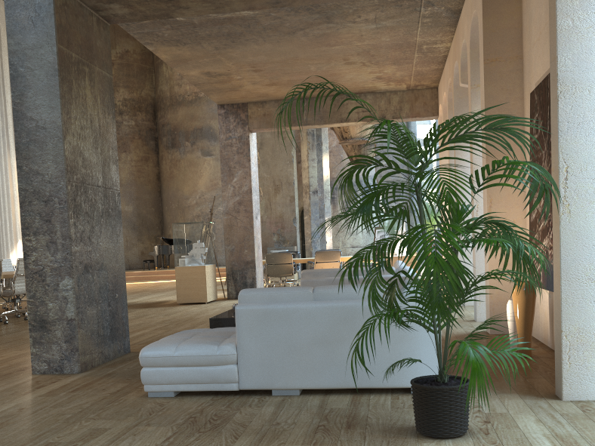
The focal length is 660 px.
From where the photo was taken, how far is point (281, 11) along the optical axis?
839 centimetres

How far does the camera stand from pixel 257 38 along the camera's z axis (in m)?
9.39

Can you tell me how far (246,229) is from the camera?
13.2 meters

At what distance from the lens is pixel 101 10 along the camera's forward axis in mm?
6400

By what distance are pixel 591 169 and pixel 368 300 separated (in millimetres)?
1589

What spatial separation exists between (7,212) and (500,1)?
16641 millimetres

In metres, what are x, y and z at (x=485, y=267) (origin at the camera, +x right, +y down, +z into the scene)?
(1.99, 0.47, 7.00)

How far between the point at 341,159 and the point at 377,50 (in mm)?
16264

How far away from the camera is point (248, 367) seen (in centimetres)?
439

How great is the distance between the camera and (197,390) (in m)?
4.44

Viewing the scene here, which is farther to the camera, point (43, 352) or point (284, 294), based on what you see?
point (43, 352)

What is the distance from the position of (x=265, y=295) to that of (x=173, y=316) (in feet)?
19.8

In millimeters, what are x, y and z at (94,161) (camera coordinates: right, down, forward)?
(-1865, -554, 6170)

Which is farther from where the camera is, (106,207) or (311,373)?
(106,207)

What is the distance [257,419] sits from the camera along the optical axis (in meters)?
3.78

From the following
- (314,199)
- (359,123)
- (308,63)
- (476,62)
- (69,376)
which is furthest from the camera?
(314,199)

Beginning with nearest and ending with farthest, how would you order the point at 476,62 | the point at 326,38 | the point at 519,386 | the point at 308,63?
the point at 519,386
the point at 476,62
the point at 326,38
the point at 308,63

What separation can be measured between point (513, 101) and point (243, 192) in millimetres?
7226

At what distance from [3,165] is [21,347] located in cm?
1370

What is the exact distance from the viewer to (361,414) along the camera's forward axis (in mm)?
3778

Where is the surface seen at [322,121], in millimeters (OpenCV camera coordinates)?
(486, -1931, 13091)

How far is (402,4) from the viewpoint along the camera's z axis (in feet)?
27.3
